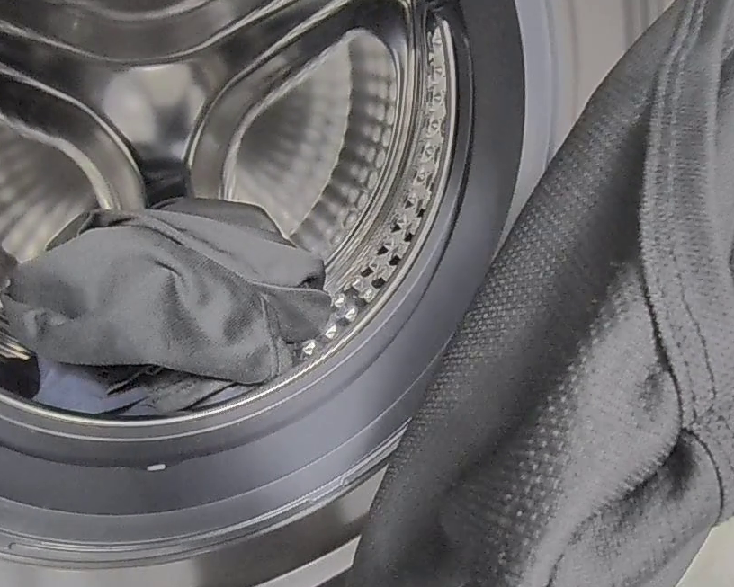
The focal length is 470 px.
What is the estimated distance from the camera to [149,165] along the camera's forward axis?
1.260 feet

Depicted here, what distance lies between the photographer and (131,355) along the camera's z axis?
0.25m

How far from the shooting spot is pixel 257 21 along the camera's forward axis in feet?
1.24

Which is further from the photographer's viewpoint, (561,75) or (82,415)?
(82,415)

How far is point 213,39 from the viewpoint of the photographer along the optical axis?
367 mm

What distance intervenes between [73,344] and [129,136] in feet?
0.67

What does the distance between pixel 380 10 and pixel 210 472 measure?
0.43 meters

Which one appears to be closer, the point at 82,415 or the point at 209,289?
the point at 82,415

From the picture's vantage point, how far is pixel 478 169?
0.23 meters

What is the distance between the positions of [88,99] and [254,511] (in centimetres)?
33.8

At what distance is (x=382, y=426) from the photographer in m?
0.23

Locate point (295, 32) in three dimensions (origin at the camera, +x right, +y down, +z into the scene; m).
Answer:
(-0.071, -0.228, 0.397)

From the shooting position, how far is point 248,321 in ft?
0.99

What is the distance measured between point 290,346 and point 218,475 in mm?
124

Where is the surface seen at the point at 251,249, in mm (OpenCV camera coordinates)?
(-83, -32, 343)

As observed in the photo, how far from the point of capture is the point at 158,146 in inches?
15.05
